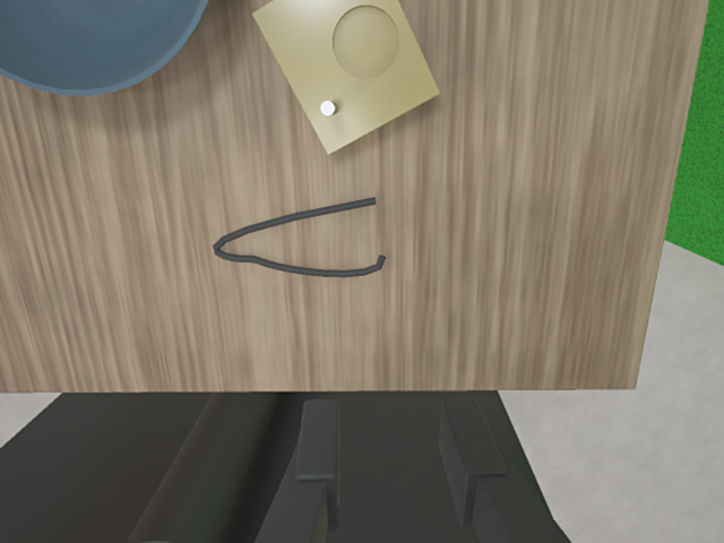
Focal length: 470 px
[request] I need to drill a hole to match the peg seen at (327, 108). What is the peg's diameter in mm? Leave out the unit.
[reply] 7
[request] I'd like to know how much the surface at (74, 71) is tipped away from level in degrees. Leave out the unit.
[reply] 59
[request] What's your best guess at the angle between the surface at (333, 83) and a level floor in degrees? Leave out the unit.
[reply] 0
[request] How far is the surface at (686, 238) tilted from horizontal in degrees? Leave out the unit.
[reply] 90
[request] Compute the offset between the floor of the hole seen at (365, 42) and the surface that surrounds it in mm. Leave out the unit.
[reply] 5
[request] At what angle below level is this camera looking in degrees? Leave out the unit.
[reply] 71
